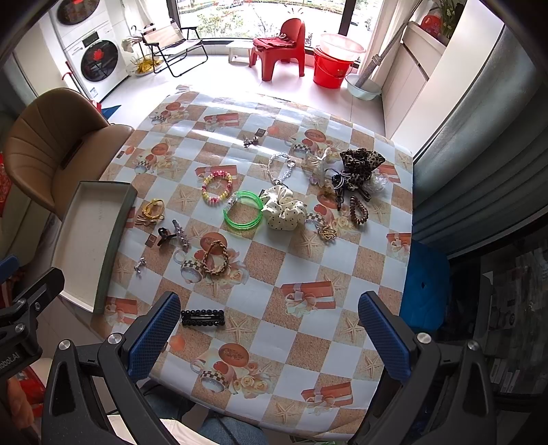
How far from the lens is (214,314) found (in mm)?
333

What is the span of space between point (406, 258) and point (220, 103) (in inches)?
24.28

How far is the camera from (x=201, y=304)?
0.343 meters

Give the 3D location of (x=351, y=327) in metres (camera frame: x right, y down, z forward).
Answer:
(0.152, 0.170, 0.339)

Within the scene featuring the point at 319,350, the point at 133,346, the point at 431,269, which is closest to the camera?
the point at 133,346

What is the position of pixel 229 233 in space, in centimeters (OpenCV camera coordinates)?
(-7.3, -0.2, 38.9)

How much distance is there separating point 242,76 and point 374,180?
5.436 ft

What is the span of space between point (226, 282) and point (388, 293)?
312mm

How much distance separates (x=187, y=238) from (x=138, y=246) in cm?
11.4

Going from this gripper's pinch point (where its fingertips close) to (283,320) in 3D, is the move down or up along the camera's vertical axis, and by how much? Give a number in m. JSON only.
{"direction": "down", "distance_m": 0.112}

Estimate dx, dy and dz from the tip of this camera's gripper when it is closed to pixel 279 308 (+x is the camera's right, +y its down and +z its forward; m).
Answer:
(0.018, 0.092, 0.219)

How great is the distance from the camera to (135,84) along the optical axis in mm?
1458

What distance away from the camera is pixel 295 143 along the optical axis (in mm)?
461

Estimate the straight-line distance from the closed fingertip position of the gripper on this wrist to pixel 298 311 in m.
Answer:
0.244

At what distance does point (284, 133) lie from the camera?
0.470 m

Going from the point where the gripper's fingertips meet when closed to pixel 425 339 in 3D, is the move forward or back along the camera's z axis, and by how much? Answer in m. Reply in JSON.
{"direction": "back", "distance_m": 0.064}

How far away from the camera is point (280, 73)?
4.774 feet

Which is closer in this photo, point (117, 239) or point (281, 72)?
point (117, 239)

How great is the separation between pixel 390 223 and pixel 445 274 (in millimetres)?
373

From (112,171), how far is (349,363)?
70.4 centimetres

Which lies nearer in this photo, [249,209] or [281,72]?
[249,209]

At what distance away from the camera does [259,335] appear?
33.1 centimetres

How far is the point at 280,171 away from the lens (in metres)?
0.438

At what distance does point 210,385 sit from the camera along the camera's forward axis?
0.289 m

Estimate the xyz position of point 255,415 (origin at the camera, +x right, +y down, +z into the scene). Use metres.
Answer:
(-0.023, 0.323, 0.271)

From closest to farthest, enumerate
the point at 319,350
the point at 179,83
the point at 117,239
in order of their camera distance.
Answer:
the point at 319,350
the point at 117,239
the point at 179,83

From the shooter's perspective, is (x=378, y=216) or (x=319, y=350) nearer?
(x=319, y=350)
